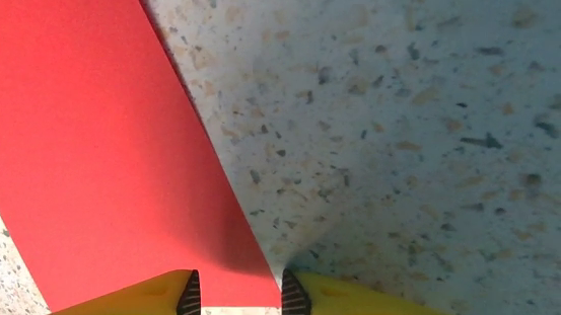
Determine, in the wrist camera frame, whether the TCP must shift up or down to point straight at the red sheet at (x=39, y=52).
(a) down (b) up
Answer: b
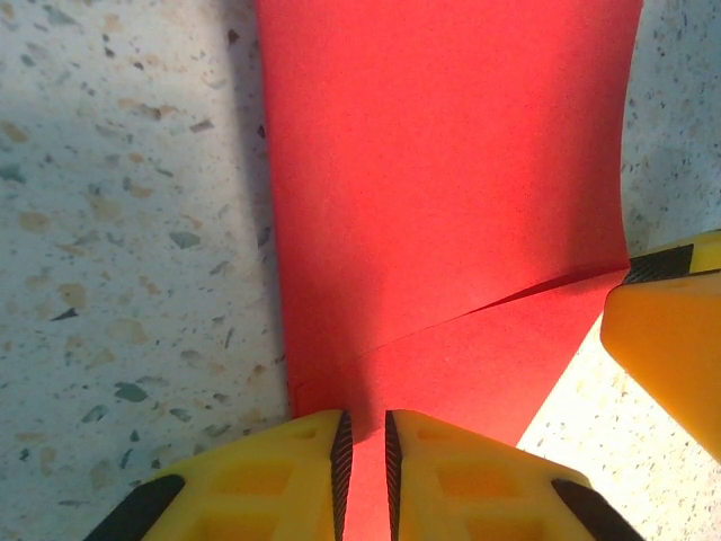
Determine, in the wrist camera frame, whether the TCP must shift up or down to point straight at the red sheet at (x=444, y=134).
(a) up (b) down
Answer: a
